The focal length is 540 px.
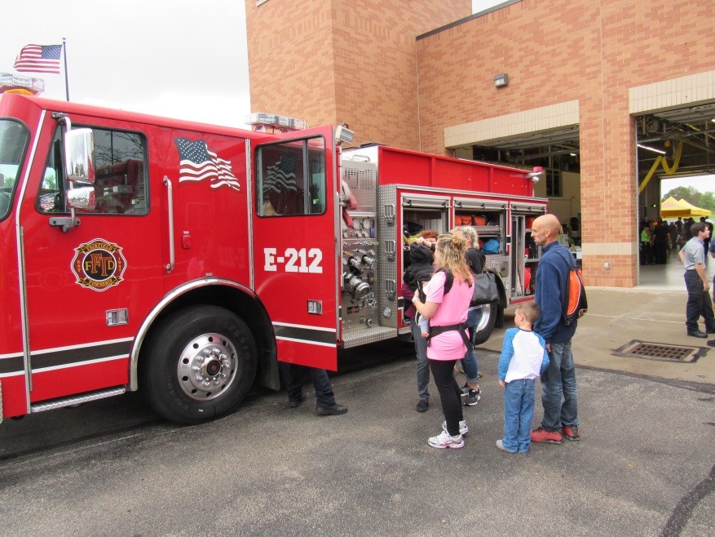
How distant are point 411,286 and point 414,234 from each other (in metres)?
1.83

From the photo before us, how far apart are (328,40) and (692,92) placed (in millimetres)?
8478

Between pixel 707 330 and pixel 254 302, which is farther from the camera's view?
pixel 707 330

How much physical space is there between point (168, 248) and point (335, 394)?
226 cm

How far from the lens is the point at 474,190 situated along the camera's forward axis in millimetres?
7930

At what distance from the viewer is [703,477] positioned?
359cm

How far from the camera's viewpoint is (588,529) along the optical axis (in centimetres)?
301

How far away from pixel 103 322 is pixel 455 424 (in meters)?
2.81

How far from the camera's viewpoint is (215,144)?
4914 mm

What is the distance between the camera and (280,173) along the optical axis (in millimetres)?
5078

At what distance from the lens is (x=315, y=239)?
4.81 meters

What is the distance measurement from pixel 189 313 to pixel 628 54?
11.6 m

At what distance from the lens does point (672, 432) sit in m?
4.35

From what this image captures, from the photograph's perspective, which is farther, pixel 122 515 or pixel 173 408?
pixel 173 408

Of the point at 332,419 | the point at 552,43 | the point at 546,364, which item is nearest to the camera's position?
the point at 546,364

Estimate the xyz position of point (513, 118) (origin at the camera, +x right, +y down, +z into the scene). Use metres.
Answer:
(4.03, -3.87, 14.07)

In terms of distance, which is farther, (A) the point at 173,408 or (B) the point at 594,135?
(B) the point at 594,135

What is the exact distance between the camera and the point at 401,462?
3.90 m

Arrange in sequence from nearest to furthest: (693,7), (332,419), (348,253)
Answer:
(332,419)
(348,253)
(693,7)

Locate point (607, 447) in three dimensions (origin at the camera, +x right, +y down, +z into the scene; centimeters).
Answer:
(189, 135, 410)

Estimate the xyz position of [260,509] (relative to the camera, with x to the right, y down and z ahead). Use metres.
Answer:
(-0.58, 1.45, 3.28)

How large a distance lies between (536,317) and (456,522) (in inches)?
61.5

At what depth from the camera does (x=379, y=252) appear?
6.34m
